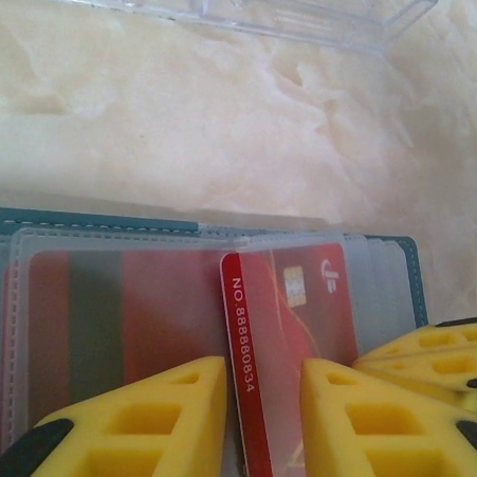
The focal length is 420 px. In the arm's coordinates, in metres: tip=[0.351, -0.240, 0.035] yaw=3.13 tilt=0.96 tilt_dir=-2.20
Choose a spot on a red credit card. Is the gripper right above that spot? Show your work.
Red credit card: at (293, 309)
Where the gripper would land: (240, 376)
Error right in the image ≈ 0.017 m
Error up in the image ≈ 0.017 m
Image right, in the arm's axes = (cos(yaw), sin(yaw)) = (cos(3.13), sin(3.13)) = (-1.000, 0.012)
Image up, in the arm's axes = (-sin(yaw), cos(yaw)) = (-0.012, -1.000)
Move = error right × image right + error up × image up = 0.017 × (-1.000, 0.012) + 0.017 × (-0.012, -1.000) = (-0.017, -0.017) m
Target = tip + move = (0.351, -0.240) + (-0.017, -0.017) = (0.334, -0.257) m
Distance to move = √((-0.017)² + (-0.017)²) = 0.024 m
Lined up (within 0.02 m)? 0.024 ≥ 0.02, so no
